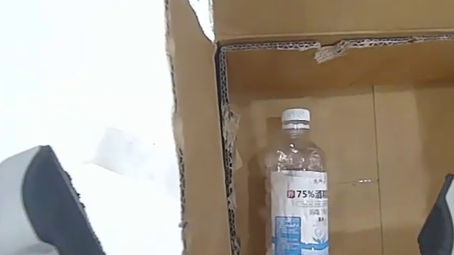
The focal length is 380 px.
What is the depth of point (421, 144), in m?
0.446
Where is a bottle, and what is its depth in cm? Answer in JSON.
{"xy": [296, 169], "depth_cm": 37.4}
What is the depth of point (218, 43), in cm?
27.6
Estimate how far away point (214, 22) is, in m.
0.256
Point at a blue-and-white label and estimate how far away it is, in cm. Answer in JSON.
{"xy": [300, 238], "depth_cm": 36.6}
